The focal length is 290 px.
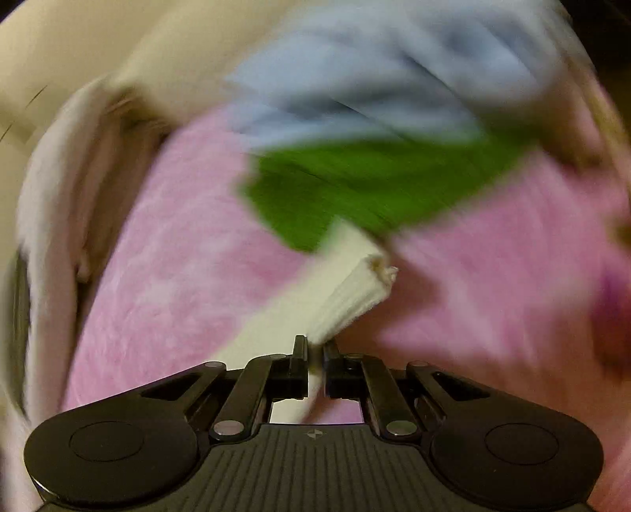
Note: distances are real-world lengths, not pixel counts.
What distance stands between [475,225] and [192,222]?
1.040 ft

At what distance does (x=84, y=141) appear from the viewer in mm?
379

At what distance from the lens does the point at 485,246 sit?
6.40 inches

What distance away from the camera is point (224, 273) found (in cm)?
27.0

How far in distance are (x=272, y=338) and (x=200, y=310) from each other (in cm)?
11.7

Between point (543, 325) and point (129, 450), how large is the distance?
0.616 feet

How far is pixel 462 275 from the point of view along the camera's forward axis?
0.165 m

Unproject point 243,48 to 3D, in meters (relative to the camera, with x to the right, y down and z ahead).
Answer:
(-0.130, -0.438, 0.438)

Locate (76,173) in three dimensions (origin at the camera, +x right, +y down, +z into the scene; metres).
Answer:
(-0.421, -0.179, 0.381)

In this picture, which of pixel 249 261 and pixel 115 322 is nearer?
pixel 249 261

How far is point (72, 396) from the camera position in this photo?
391 mm

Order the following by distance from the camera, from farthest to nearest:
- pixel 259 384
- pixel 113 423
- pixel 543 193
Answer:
1. pixel 543 193
2. pixel 259 384
3. pixel 113 423

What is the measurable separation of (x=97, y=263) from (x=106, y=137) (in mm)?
250

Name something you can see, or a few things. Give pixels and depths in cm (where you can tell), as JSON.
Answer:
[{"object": "green garment", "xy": [355, 184]}, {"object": "cream ribbed cuff", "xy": [355, 295]}, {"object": "pink bedspread", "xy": [177, 256], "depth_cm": 33.8}]

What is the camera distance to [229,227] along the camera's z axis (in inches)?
11.72

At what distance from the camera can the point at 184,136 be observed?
533 millimetres

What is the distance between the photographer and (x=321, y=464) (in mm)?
47

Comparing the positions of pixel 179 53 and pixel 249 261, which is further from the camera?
pixel 179 53
